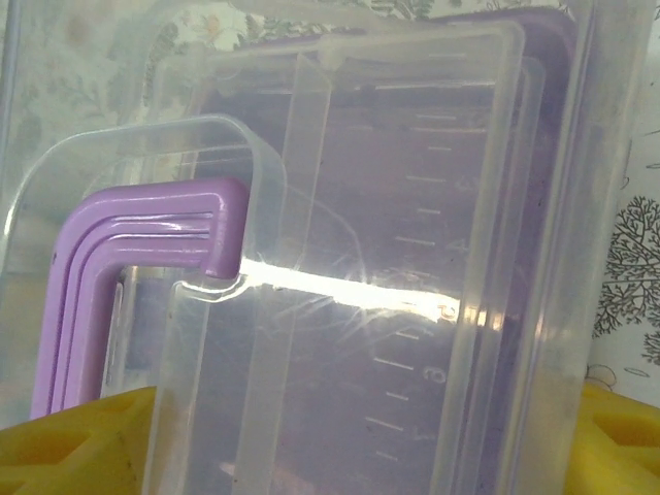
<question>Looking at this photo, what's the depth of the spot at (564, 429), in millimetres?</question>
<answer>67 millimetres from the camera.</answer>
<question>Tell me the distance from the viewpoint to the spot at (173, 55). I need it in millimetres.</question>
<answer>It's roughly 302 millimetres from the lens.</answer>
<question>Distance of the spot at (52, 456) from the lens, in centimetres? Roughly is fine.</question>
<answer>It's about 7 centimetres away.</answer>
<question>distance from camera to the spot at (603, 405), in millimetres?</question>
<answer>I'd say 74 millimetres.</answer>
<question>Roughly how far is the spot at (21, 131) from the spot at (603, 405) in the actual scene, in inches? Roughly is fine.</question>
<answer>They're about 21 inches apart.</answer>
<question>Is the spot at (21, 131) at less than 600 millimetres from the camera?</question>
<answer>yes</answer>
